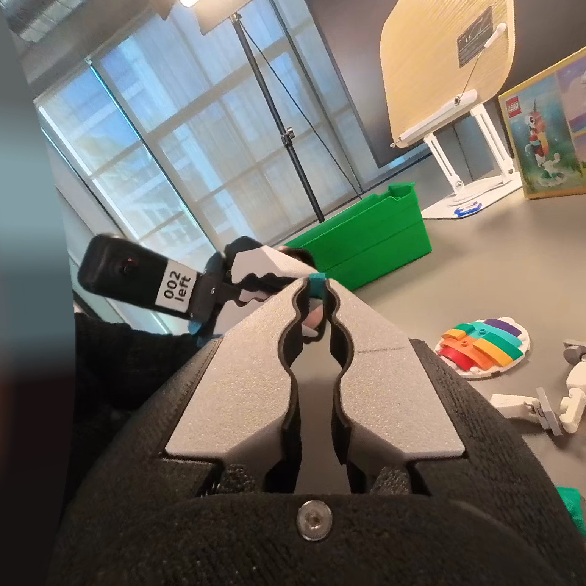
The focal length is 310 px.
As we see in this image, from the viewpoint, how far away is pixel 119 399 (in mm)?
423

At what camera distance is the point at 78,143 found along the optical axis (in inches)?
116.61

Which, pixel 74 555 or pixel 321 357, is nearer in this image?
pixel 74 555

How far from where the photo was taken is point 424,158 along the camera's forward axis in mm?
2662

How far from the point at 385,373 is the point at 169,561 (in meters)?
0.059

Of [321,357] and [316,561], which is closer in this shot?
[316,561]

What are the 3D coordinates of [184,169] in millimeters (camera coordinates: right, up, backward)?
(-964, 1108, -2929)

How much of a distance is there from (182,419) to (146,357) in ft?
1.387

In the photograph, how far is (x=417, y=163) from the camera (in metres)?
2.686

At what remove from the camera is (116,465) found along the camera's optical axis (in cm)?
6.3

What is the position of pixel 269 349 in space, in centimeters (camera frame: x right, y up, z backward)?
(-0.7, -1.7, -9.2)

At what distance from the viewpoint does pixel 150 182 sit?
3.009 m

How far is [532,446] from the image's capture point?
13.4cm

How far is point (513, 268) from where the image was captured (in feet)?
0.923

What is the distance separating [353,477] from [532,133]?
17.36 inches

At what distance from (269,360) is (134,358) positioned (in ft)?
1.378

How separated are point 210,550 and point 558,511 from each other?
0.198 ft

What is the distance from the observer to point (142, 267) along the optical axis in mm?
244

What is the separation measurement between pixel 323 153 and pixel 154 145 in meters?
1.494

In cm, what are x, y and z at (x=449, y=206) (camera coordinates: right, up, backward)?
(31.3, 16.9, -59.1)
